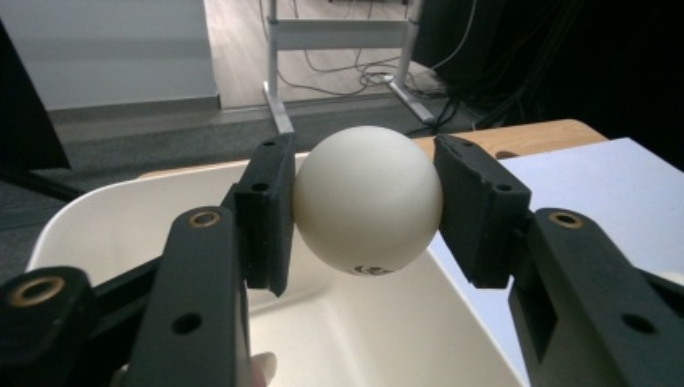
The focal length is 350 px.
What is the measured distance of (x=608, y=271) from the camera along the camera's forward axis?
0.203 feet

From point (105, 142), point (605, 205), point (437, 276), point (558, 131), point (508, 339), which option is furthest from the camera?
point (105, 142)

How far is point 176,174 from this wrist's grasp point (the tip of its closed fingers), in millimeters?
146

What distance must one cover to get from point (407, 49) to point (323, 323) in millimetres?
1986

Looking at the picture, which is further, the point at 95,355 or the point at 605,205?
the point at 605,205

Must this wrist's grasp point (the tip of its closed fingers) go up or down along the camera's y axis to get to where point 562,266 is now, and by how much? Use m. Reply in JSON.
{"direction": "down", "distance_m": 0.018}

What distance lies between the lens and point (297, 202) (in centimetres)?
10.5

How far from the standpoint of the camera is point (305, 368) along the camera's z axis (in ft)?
0.887

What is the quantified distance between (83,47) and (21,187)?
1.990 ft

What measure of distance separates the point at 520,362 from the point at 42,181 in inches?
60.55

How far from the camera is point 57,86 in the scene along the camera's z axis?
1484mm

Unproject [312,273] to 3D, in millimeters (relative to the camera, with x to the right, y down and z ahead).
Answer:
(-26, 70, 307)

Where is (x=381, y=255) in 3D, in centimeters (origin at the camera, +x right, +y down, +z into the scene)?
(1.1, 1.8, 10.1)

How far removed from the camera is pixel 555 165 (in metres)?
0.537

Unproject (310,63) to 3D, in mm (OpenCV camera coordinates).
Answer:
(-211, -878, 2357)

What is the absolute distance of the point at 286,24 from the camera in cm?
165.3

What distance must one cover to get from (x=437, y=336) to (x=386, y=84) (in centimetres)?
221.2

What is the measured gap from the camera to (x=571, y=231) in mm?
73

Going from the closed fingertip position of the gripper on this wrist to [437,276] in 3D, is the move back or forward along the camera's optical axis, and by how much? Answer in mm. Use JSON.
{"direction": "forward", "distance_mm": 73}

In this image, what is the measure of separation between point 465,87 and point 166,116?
5.328 feet

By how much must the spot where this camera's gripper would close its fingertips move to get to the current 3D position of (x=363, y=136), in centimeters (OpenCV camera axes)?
(0.2, -1.3, 0.2)

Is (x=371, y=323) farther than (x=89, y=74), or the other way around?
(x=89, y=74)

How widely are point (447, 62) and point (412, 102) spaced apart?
29.7cm

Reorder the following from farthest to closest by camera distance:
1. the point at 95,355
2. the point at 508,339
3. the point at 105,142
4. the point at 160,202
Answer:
the point at 105,142, the point at 508,339, the point at 160,202, the point at 95,355

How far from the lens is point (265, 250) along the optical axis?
3.38 inches

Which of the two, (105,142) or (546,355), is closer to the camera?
(546,355)

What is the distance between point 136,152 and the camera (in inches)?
58.03
